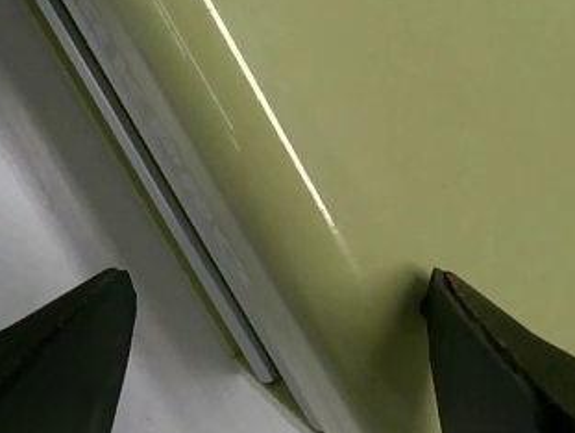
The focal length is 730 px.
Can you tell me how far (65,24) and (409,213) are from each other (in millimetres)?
151

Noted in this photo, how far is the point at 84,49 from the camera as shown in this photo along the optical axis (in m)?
0.250

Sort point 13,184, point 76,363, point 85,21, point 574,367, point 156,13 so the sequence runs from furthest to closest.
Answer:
point 13,184 > point 85,21 > point 156,13 > point 76,363 > point 574,367

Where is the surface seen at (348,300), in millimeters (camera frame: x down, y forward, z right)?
(17, 150, 13)

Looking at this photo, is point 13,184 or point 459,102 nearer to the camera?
point 459,102

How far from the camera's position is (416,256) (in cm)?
15.1

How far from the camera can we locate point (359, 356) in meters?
0.153

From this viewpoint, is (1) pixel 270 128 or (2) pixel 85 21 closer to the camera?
(1) pixel 270 128

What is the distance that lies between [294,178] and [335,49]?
0.027 m

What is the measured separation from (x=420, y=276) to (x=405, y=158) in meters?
0.025

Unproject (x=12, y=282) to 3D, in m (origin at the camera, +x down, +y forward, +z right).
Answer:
(0.029, 0.321, -0.121)

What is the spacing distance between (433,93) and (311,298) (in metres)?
0.050

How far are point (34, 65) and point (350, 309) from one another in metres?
0.229

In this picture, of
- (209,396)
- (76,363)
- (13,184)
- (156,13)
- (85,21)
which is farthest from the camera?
(209,396)

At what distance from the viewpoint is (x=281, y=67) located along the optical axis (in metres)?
0.143

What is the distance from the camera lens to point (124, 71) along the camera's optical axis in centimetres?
17.2

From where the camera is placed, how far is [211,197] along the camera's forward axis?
16.4cm

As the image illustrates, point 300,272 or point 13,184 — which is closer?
point 300,272

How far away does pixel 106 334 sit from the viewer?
13.3 centimetres

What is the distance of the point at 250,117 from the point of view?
143 millimetres

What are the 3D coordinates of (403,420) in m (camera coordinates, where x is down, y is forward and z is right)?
(0.044, 0.156, 0.025)

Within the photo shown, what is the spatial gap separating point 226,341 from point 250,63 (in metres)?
0.210

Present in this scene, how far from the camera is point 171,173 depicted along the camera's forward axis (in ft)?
0.630
